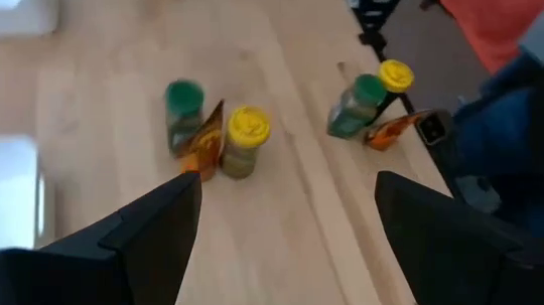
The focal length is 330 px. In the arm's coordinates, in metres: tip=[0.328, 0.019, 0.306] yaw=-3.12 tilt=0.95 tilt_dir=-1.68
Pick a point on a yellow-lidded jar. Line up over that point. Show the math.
Yellow-lidded jar: pixel (248, 127)
Going straight down, the gripper lands at: (219, 300)
Offset right in the image ≈ 0.010 m
Offset up in the image ≈ 0.158 m
Image right, in the arm's axes = (cos(yaw), sin(yaw)) = (cos(-3.12), sin(-3.12)) = (-1.000, -0.022)
Image up, in the arm's axes = (-sin(yaw), cos(yaw)) = (0.022, -1.000)
Move = offset right × image right + offset up × image up = 0.010 × (-1.000, -0.022) + 0.158 × (0.022, -1.000) = (-0.007, -0.158) m
New position = tip + move = (0.328, 0.019) + (-0.007, -0.158) = (0.321, -0.139) m
Distance to move = √((-0.007)² + (-0.158)²) = 0.158 m
Lined up to begin with (within 0.02 m)? 0.158 ≥ 0.02, so no
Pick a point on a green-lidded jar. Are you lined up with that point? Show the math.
Green-lidded jar: pixel (353, 113)
Going straight down, the gripper lands at: (219, 300)
Offset right in the image ≈ 0.160 m
Offset up in the image ≈ 0.227 m
Image right, in the arm's axes = (cos(yaw), sin(yaw)) = (cos(-3.12), sin(-3.12)) = (-1.000, -0.022)
Image up, in the arm's axes = (-sin(yaw), cos(yaw)) = (0.022, -1.000)
Move = offset right × image right + offset up × image up = 0.160 × (-1.000, -0.022) + 0.227 × (0.022, -1.000) = (-0.155, -0.231) m
New position = tip + move = (0.328, 0.019) + (-0.155, -0.231) = (0.173, -0.212) m
Distance to move = √((-0.155)² + (-0.231)²) = 0.278 m
Lined up (within 0.02 m)? 0.278 ≥ 0.02, so no
